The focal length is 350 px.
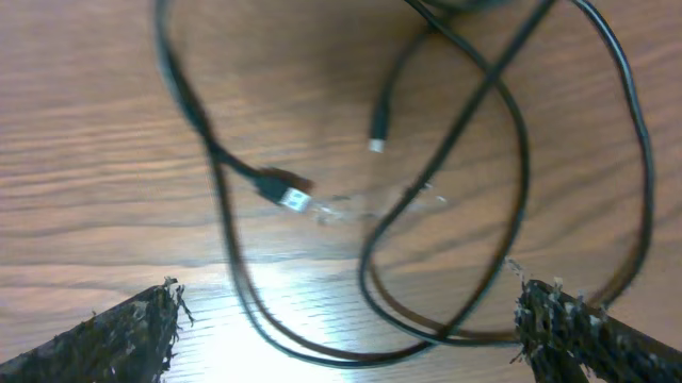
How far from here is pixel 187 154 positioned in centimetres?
21.1

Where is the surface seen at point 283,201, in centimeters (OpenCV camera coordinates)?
(-3.3, 0.7, 21.0)

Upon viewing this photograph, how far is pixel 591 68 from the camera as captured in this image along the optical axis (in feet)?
0.687

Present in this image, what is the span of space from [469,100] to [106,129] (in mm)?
223

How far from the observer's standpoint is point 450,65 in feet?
0.686

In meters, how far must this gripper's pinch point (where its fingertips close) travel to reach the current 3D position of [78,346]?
0.058

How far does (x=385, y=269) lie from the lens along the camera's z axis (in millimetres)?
216

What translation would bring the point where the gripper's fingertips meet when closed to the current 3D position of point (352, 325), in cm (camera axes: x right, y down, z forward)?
(0.9, 5.1, 12.4)

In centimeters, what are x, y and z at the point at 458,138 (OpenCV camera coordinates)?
(7.4, -3.1, 21.2)

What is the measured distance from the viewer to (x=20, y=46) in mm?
206

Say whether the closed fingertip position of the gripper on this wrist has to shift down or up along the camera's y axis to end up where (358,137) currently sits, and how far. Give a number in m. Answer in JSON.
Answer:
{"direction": "up", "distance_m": 0.067}

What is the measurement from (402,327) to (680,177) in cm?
19.7

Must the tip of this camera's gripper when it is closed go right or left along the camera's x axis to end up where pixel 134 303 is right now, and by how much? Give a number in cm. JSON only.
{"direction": "left", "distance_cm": 4.9}

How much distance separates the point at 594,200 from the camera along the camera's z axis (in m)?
0.215

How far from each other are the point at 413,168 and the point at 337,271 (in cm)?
8.0

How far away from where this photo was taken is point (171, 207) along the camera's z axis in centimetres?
21.3

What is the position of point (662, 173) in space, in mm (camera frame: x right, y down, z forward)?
(202, -10, 214)

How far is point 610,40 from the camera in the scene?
0.682ft

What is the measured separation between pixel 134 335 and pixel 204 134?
0.152 meters

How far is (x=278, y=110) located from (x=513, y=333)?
0.205 metres

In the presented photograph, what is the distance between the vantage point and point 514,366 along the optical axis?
0.221m
